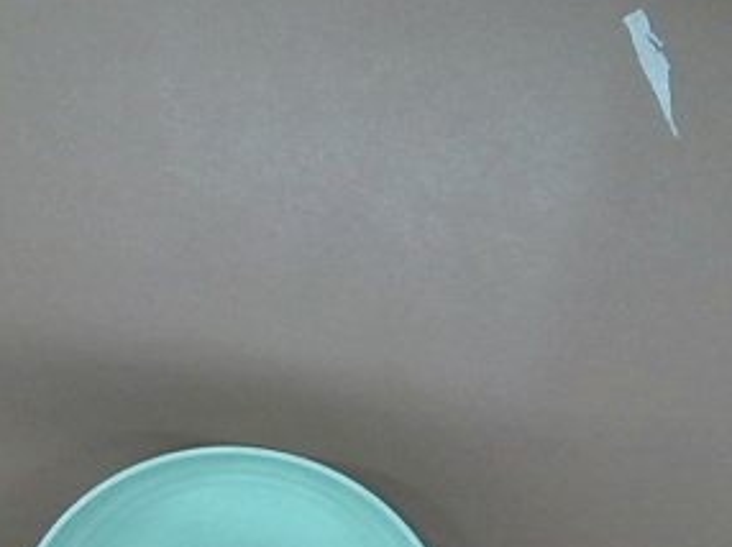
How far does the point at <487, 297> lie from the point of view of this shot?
17.3 inches
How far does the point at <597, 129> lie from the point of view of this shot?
17.4 inches
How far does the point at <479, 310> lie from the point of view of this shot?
17.3 inches
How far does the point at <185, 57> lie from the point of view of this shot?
16.9 inches
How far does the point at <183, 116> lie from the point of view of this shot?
16.9 inches
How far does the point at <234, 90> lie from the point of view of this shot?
17.0 inches
